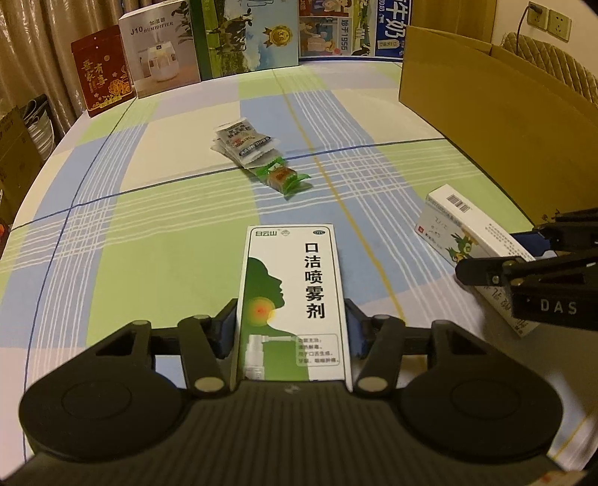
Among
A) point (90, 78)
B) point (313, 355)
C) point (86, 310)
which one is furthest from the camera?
point (90, 78)

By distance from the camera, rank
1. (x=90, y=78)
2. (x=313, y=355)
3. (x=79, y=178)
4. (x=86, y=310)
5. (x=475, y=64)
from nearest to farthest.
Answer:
1. (x=313, y=355)
2. (x=86, y=310)
3. (x=475, y=64)
4. (x=79, y=178)
5. (x=90, y=78)

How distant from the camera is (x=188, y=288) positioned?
186 mm

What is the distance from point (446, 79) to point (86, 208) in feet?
1.482

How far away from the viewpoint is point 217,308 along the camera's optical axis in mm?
175

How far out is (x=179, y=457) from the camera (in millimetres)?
37

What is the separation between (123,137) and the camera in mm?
347

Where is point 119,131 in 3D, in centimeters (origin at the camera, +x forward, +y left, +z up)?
(36.3, 27.8, 17.1)

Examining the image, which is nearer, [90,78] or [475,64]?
[475,64]

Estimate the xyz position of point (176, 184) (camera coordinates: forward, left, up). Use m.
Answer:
(0.263, 0.117, 0.054)

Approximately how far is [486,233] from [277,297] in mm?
145

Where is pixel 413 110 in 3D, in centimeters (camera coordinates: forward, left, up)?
(35.7, -18.1, 18.9)

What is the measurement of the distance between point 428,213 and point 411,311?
0.074m

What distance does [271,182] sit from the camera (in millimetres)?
252

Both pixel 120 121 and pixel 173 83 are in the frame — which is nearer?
pixel 120 121

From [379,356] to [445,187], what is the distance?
164 millimetres

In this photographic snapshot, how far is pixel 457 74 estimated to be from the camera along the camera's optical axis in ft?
0.802

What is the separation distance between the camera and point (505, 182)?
23.5 cm

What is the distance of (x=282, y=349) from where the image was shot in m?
0.121

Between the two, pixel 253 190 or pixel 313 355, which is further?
pixel 253 190

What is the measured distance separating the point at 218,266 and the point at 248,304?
7.0 centimetres

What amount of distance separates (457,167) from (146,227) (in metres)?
0.331

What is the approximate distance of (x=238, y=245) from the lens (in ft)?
0.691
